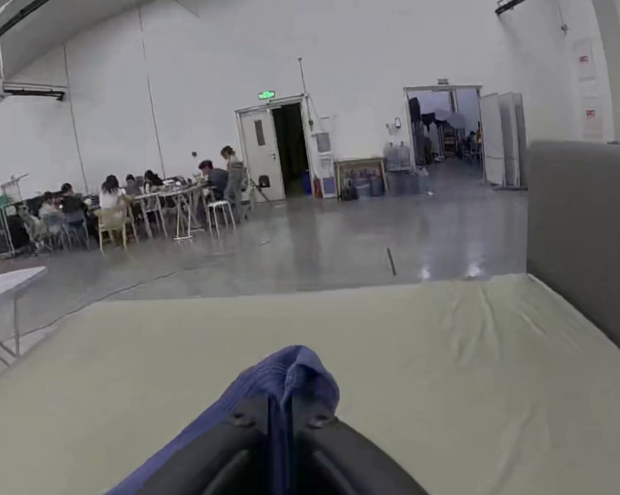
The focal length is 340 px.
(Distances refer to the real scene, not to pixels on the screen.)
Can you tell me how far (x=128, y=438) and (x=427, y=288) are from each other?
1.071 meters

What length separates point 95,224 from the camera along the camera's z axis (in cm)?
531.4

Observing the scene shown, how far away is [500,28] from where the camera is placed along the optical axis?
5810 mm

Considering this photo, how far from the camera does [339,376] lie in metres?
0.797

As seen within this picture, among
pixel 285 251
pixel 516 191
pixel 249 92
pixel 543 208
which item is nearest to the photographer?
pixel 543 208

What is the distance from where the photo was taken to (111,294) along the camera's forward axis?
9.811 ft

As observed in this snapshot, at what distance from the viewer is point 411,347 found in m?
0.876

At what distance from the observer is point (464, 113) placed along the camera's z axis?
7070mm

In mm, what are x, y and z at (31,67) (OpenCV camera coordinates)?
(-7722, -5314, 6550)

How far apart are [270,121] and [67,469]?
714.3cm

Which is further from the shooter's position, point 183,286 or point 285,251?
point 285,251

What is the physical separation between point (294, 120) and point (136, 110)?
148.41 inches

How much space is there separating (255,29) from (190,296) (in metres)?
6.217

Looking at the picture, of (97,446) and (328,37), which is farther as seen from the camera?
(328,37)

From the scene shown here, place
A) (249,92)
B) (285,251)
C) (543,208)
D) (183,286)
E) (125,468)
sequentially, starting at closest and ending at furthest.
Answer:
1. (125,468)
2. (543,208)
3. (183,286)
4. (285,251)
5. (249,92)

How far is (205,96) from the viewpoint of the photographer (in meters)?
6.782

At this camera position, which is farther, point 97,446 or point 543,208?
point 543,208

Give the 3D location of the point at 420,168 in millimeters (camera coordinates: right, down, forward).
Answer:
(2208, -1572, 6472)

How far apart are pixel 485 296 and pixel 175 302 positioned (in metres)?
1.218

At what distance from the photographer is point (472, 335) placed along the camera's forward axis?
0.880 meters

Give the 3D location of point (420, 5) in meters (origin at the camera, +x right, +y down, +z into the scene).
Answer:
(2.474, -5.140, 5.866)

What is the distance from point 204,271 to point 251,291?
2.969 ft

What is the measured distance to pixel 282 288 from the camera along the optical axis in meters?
2.706
